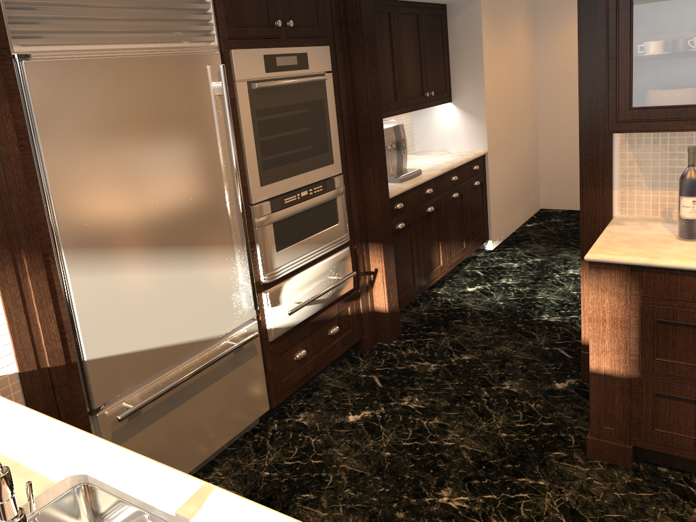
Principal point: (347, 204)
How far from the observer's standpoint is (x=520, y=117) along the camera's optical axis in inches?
233

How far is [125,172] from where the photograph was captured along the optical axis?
2.22 m

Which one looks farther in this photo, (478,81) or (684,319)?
(478,81)

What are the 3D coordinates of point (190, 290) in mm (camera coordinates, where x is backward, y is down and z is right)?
(-2511, 361, -658)

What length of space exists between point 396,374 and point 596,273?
1430mm

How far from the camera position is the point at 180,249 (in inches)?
96.7

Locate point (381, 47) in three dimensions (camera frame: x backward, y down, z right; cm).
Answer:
(-426, -111, 24)

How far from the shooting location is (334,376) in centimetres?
344

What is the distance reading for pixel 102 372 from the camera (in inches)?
85.7

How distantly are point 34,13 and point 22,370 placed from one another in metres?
1.15

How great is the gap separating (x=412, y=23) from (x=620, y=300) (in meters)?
2.95

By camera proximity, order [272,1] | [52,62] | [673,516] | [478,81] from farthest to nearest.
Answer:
[478,81], [272,1], [673,516], [52,62]

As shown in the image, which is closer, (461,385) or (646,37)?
(646,37)

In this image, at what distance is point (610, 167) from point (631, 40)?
649 mm

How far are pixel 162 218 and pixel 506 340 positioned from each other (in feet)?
7.48

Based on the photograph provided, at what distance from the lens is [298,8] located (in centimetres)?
304

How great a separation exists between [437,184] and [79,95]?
287 centimetres

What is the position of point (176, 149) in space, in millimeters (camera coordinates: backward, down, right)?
(-2416, -222, -691)

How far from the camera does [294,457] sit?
9.02 feet

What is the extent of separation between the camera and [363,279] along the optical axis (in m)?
3.66

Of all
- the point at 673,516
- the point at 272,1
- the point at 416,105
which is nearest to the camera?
the point at 673,516

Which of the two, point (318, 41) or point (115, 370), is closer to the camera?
point (115, 370)

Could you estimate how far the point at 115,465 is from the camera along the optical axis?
131cm
